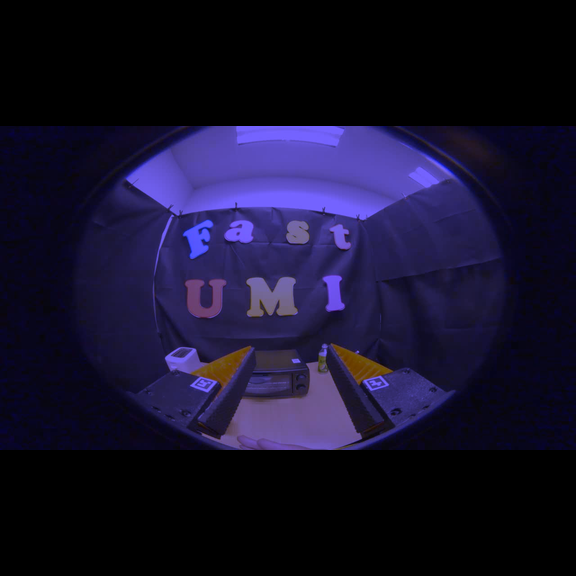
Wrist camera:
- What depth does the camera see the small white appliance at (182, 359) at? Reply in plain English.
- Seen from the camera, the small white appliance at (182, 359) lies at a depth of 17.4 in.
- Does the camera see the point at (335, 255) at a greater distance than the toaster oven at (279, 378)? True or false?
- true
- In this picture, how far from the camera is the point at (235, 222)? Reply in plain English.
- In camera coordinates, the point at (235, 222) has a depth of 39.5 in.
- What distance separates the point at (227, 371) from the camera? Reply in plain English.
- The point at (227, 371) appears at a camera distance of 3.4 in.
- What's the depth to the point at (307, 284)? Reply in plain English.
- Looking through the camera, the point at (307, 284) is about 40.9 in away.
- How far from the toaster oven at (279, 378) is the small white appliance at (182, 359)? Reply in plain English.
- The actual distance between the small white appliance at (182, 359) and the toaster oven at (279, 378) is close to 18.3 in.
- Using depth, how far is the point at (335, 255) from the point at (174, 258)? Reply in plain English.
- The point at (174, 258) lies at a distance from the point at (335, 255) of about 51.8 in.
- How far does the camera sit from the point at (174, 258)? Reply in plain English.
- The camera sees the point at (174, 258) at a depth of 32.8 in.
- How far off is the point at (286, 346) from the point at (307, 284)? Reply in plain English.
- From the point at (307, 284) to the point at (286, 346) it is 20.8 in.
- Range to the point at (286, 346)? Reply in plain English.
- The distance from the camera to the point at (286, 346) is 36.2 in.
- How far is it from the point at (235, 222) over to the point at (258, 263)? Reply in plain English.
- The 3D distance between the point at (235, 222) and the point at (258, 263) comes to 18.8 in.
